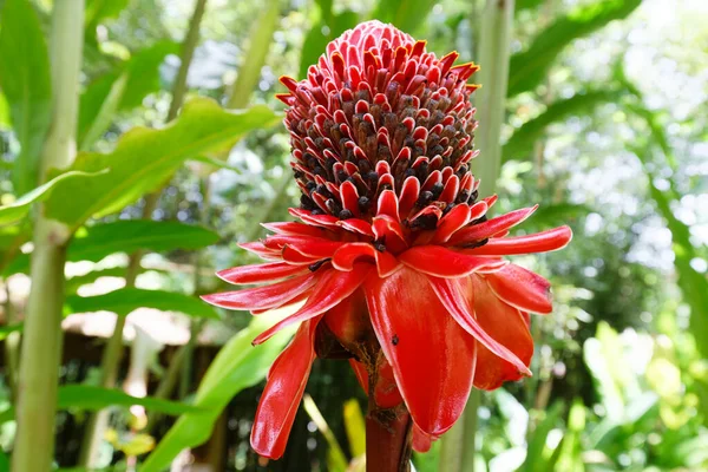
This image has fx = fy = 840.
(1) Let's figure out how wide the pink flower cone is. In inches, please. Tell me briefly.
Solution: Maybe 5.6 inches.
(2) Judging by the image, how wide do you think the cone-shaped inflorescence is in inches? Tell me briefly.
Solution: It measures about 3.4 inches.
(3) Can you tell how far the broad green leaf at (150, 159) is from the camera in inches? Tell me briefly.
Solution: I'd estimate 20.5 inches.
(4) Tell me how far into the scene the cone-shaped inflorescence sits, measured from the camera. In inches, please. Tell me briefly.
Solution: It's about 13.5 inches away.
